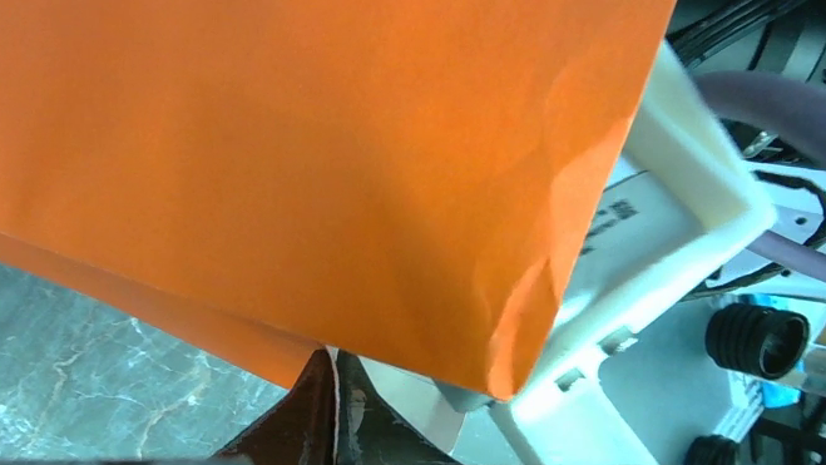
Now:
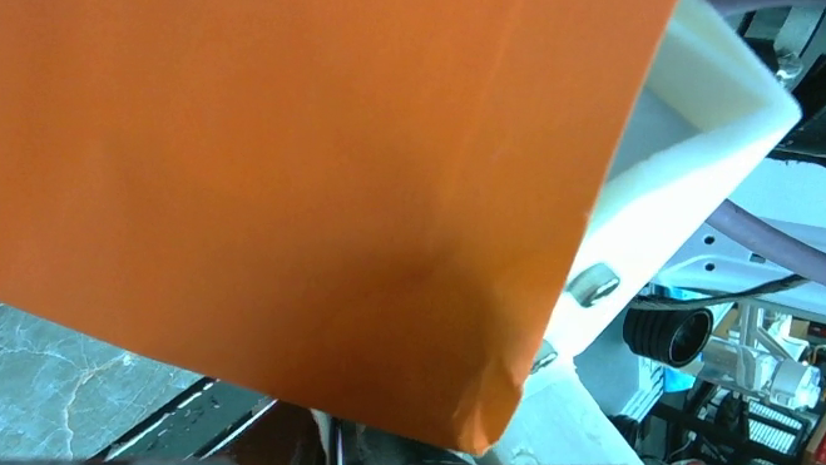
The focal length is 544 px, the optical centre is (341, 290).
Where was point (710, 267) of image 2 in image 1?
[785, 275]
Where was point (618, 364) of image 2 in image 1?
[705, 380]
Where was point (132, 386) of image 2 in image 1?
[198, 425]
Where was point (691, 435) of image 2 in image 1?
[814, 456]
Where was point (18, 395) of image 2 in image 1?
[96, 437]
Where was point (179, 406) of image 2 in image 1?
hidden
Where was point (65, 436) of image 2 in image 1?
out of view
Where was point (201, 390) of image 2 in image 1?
hidden
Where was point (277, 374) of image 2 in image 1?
moved
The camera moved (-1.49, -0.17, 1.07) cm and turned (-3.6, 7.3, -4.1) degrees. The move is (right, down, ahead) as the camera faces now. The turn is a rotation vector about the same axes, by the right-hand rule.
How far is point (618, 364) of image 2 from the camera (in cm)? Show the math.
Same point in image 1: (705, 380)
Lens distortion: small
Corrected for the turn = (705, 380) rotated by (3.6, -7.3, 4.1) degrees = (604, 361)
Shift in x = 604 - 618 = -14 px
Pixels from centre = 604 - 341 = 263 px
Depth = (focal length × move right - pixels from centre × move ahead) / shift = (544 × (-1.49) - 263 × 1.07) / (-14) = (-810.56 - 281.41) / (-14) = -1091.97 / (-14) = 78.0 cm
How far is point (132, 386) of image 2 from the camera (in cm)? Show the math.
Same point in image 1: (198, 425)
Lens distortion: small
Corrected for the turn = (198, 425) rotated by (3.6, -7.3, 4.1) degrees = (115, 381)
Shift in x = 115 - 132 = -17 px
Pixels from centre = 115 - 341 = -226 px
Depth = (focal length × move right - pixels from centre × move ahead) / shift = (544 × (-1.49) - (-226) × 1.07) / (-17) = (-810.56 - (-241.82)) / (-17) = -568.74 / (-17) = 33.5 cm
